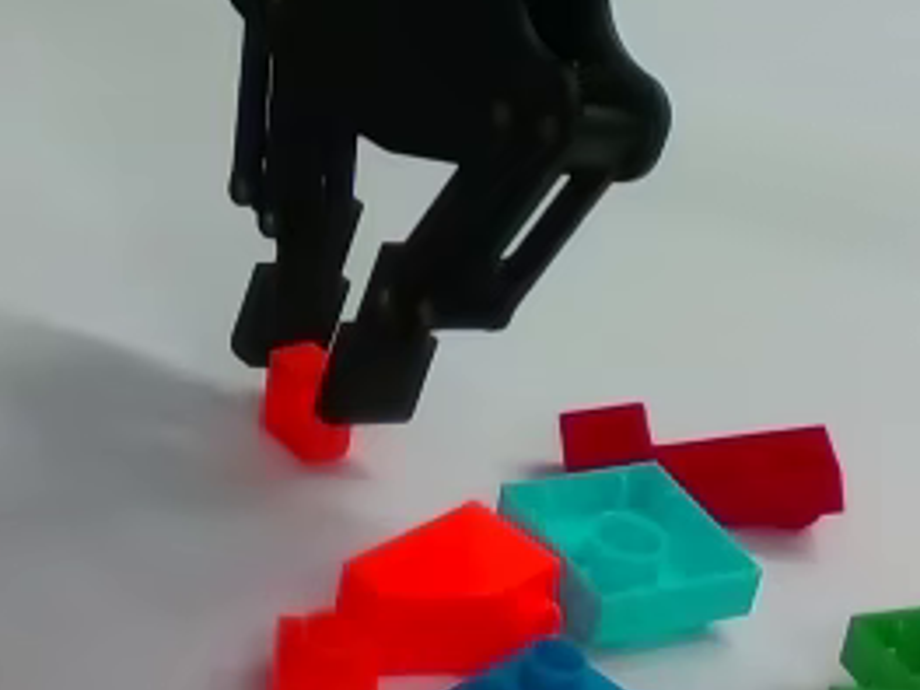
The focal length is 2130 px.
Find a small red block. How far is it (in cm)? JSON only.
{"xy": [302, 397], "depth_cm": 37.9}
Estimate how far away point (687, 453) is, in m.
0.379
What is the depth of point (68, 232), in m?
0.448
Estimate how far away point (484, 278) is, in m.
0.349
